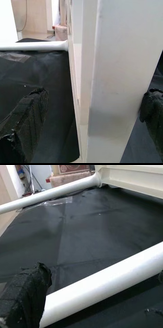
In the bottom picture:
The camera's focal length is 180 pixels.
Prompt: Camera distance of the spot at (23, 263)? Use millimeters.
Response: 309 millimeters

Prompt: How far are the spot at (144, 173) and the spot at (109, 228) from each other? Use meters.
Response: 0.199 meters

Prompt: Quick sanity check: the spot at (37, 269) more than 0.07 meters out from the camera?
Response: yes

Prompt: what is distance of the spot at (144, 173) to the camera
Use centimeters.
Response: 45.1 centimeters

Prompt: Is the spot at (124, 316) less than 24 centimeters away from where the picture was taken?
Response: yes

